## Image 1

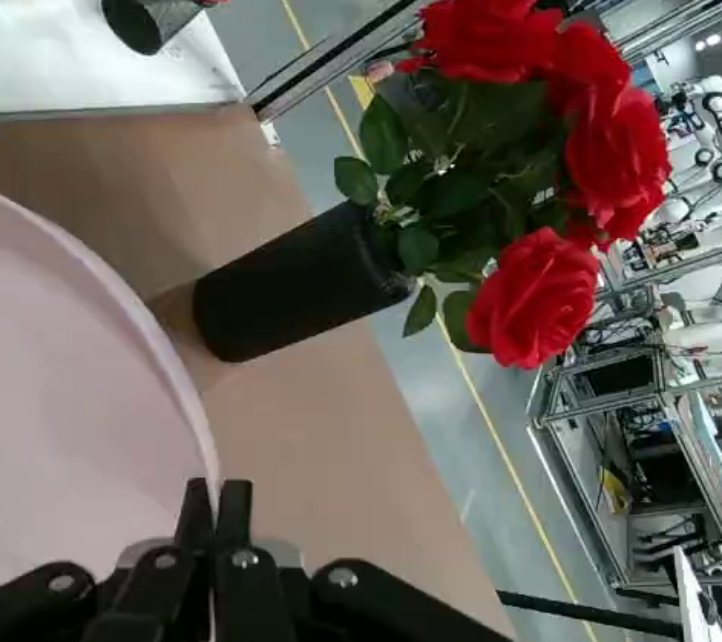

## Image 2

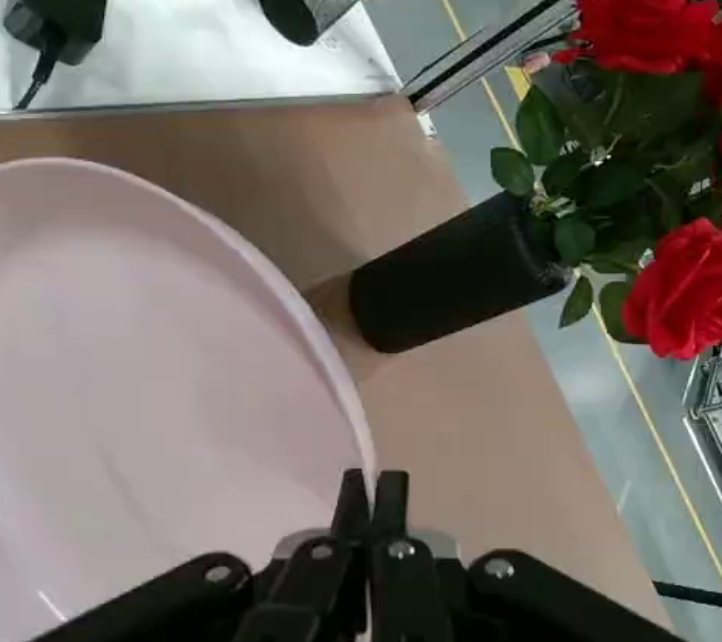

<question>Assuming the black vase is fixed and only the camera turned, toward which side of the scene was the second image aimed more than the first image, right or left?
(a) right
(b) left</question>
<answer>(b) left</answer>
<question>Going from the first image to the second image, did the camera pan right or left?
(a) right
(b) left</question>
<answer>(b) left</answer>
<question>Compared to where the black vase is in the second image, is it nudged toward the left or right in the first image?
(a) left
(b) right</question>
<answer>(a) left</answer>
